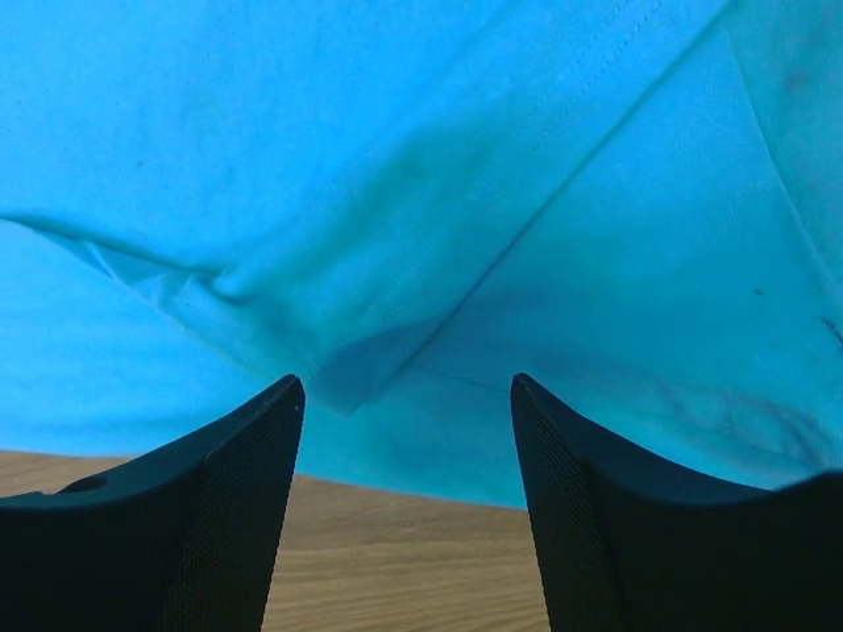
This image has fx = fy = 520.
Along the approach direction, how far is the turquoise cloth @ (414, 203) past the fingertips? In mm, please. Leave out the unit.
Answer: 50
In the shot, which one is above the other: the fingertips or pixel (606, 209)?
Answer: pixel (606, 209)
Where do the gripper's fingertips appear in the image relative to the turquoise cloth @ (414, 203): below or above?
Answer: below
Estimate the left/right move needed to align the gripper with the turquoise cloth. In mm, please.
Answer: right 3
